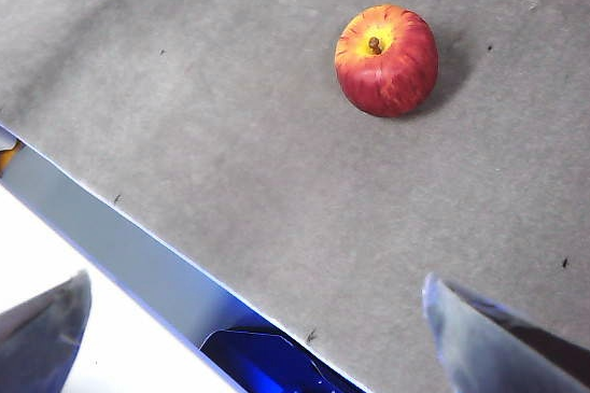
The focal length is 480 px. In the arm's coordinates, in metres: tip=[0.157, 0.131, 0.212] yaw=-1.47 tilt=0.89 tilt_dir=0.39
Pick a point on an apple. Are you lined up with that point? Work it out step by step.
Apple: pixel (385, 54)
Where the gripper would land if lowered vertically: (366, 374)
Error right in the image ~ 0.040 m
Error up in the image ~ 0.191 m
Image right, in the arm's axes = (cos(yaw), sin(yaw)) = (cos(-1.47), sin(-1.47)) = (0.101, -0.995)
Image up, in the arm's axes = (-sin(yaw), cos(yaw)) = (0.995, 0.101)
Move = error right * image right + error up * image up = 0.040 * (0.101, -0.995) + 0.191 * (0.995, 0.101) = (0.194, -0.021) m
Target = tip + move = (0.157, 0.131) + (0.194, -0.021) = (0.351, 0.110) m
Distance to move = sqrt(0.194**2 + (-0.021)**2) = 0.195 m
Lined up (within 0.02 m)? 0.195 >= 0.02, so no
